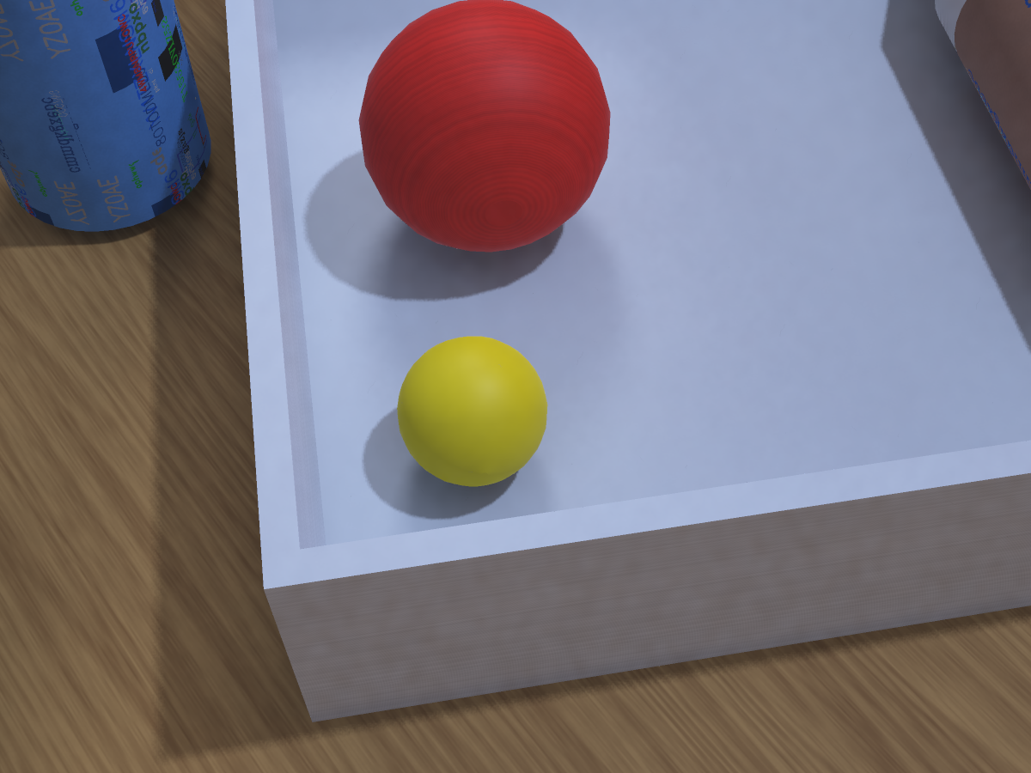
Which one is closer to the lens, pixel column 668, row 348 or the ball @ column 472, row 410, in this image?
The ball @ column 472, row 410.

Estimate the camera's range to pixel column 126, row 85. (in metres)
0.361 metres.

Which has the larger depth value, pixel column 615, row 410 or pixel column 315, row 633?
Pixel column 615, row 410.

The ball @ column 472, row 410 and pixel column 615, row 410: distance, in metres?
0.059 metres.

What's the as-the-crow-flies distance from pixel column 315, row 633 to pixel column 668, row 348, in metres?
0.149 metres.

what depth is pixel column 1014, row 597 at
(in metres)
0.327 metres.

